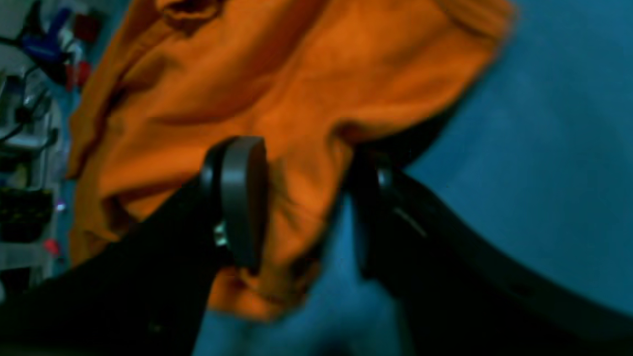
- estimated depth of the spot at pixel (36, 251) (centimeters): 54.5
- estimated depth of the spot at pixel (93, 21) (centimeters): 46.2
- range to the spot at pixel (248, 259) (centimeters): 9.3
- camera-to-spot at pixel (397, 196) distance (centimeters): 8.0
